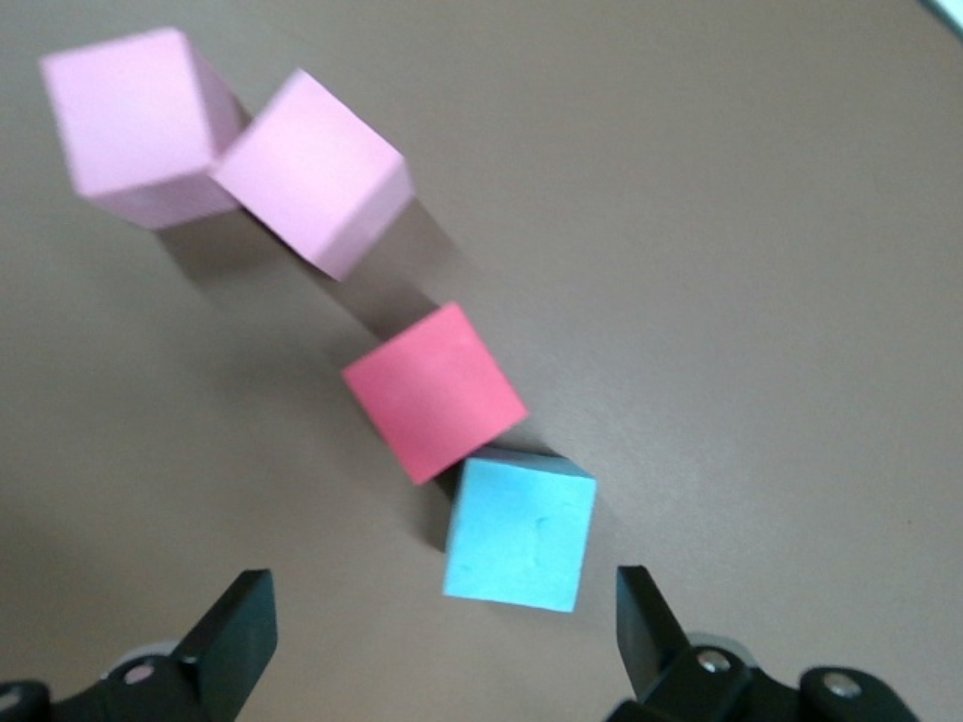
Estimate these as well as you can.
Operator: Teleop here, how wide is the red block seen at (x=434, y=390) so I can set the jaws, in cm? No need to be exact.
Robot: 6 centimetres
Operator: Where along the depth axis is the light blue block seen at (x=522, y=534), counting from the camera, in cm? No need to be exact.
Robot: 26 centimetres
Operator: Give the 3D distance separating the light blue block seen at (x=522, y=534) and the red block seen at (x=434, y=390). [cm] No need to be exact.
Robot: 7 centimetres
